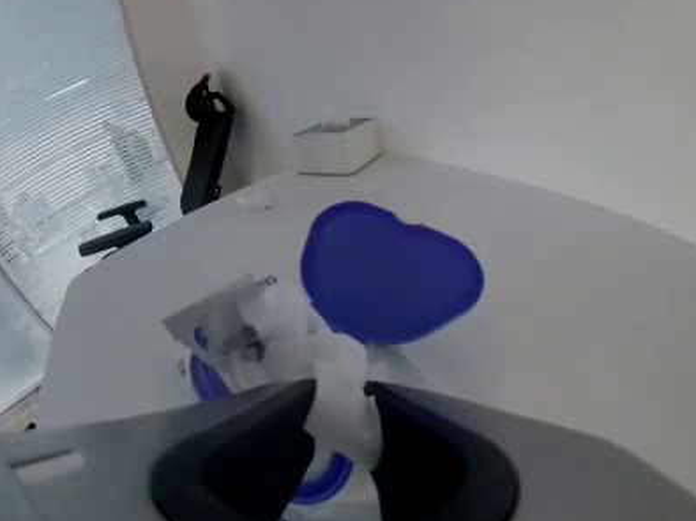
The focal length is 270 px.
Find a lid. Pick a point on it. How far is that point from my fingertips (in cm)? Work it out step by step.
Where the fingertips would meet: at (324, 381), depth ≈ 10.7 cm
Lid: at (384, 279), depth ≈ 14.4 cm
Forward = object depth − fingertip depth = 14.4 − 10.7 = 3.7 cm
Right of the fingertips ≈ 3.1 cm
Down from the fingertips ≈ -4.0 cm
Total distance = √(forward² + right² + down²) = √(3.7² + 3.1² + (-4.0)²) = 6.3 cm
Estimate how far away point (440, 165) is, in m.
0.401
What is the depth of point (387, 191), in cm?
35.6
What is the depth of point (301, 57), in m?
0.507
